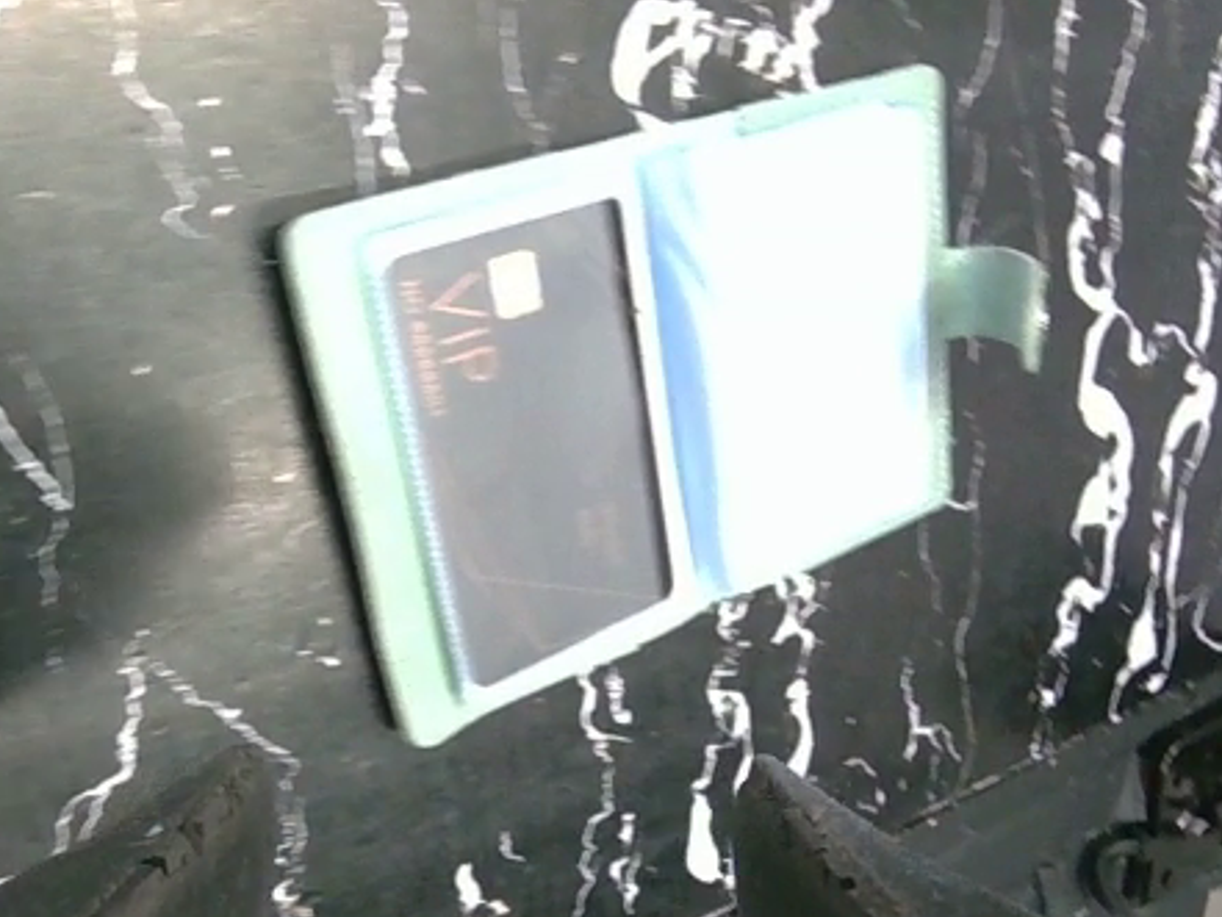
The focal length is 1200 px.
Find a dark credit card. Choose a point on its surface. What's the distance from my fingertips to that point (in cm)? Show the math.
Where the fingertips would meet: pixel (499, 764), depth: about 14.9 cm
Dark credit card: pixel (511, 297), depth: about 22.1 cm
Ahead = object depth - fingertip depth = 22.1 - 14.9 = 7.2 cm
Right of the fingertips: about 0.1 cm
Down from the fingertips: about -7.7 cm
Distance = sqrt(ahead^2 + right^2 + down^2) = sqrt(7.2^2 + 0.1^2 + (-7.7)^2) = 10.5 cm
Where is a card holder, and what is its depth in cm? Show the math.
Pixel: (624, 325)
Edge pixels: (630, 137), (741, 592)
Apparent size = sqrt((741 - 630)^2 + (592 - 137)^2) = 468 px
Physical size: about 10.0 cm
Depth = focal length * physical size / apparent size = 1200 * 10.0 / 468 = 25.6 cm
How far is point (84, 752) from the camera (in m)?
0.214
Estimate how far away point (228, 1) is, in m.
0.191
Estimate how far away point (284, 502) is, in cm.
22.0
